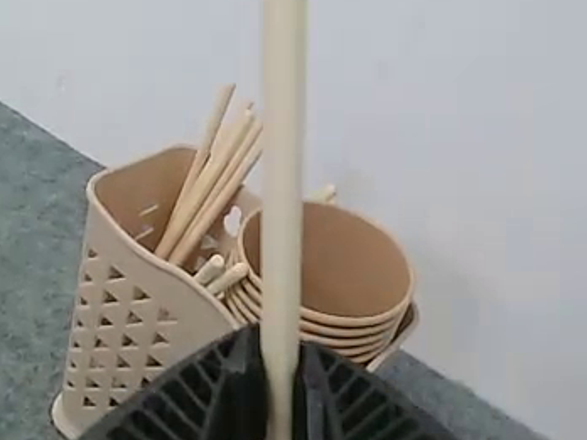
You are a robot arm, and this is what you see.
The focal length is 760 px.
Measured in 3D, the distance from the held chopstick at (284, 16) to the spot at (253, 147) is 27 centimetres.
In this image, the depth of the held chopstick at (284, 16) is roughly 11 centimetres.
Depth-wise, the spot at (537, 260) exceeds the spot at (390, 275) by 14 centimetres.
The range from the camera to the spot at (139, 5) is 53 centimetres.
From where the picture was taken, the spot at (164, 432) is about 10 centimetres away.
